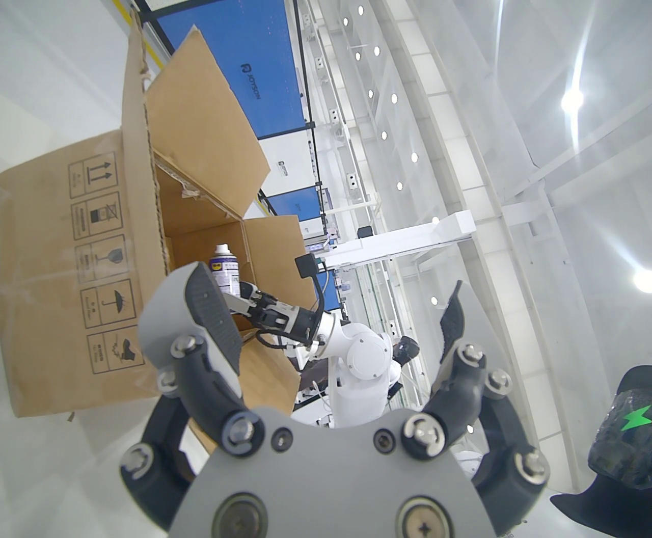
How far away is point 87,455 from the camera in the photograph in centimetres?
25.0

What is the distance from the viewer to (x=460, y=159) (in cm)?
468.2

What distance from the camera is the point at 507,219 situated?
4.312 metres

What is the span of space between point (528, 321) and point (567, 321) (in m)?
0.600

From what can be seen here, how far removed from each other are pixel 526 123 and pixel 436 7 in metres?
3.121

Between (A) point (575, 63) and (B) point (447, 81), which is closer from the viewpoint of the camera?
(A) point (575, 63)

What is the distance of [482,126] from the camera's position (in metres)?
4.417

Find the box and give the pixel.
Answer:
(61, 286)

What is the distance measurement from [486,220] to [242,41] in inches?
184.50

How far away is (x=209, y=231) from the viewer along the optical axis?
488 millimetres

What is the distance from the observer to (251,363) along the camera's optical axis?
1.192 feet

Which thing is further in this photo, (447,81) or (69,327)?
(447,81)

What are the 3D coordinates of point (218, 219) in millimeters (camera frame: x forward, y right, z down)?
(445, -211, -91)

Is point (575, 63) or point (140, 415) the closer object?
point (140, 415)

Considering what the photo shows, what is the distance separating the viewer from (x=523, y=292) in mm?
4443

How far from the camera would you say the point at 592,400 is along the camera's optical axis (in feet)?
11.996

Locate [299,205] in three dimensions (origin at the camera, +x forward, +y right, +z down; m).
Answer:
(4.536, -0.609, -1.196)

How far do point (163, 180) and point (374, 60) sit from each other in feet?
25.671
